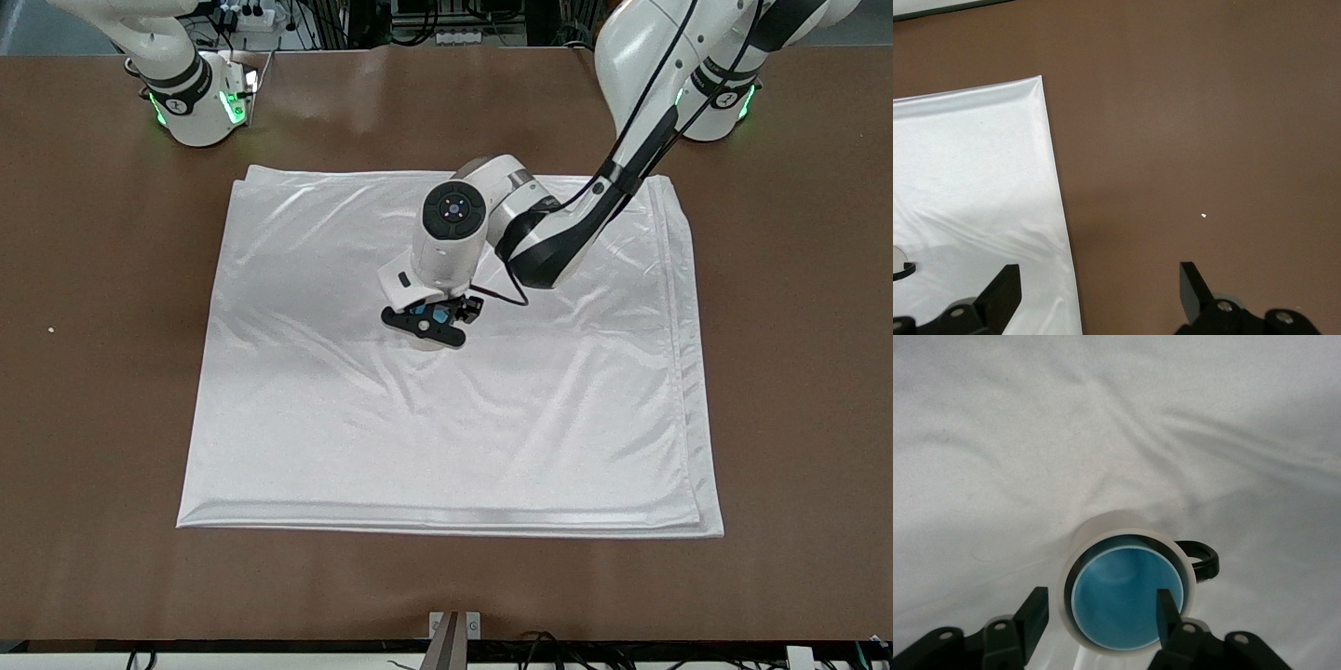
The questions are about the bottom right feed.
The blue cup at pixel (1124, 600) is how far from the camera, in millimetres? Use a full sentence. From where the picture was taken, the blue cup at pixel (1124, 600) is about 230 millimetres away.
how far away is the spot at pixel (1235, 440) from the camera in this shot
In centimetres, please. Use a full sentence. The distance from the camera to the spot at pixel (1235, 440) is 26.1 centimetres.
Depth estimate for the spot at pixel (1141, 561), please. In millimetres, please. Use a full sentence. The range from the camera to the spot at pixel (1141, 561) is 249 millimetres.
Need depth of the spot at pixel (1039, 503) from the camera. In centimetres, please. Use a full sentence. From the lens, the spot at pixel (1039, 503) is about 25.0 centimetres away.
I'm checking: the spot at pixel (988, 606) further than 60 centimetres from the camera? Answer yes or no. No
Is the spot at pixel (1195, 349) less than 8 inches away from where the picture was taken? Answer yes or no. No
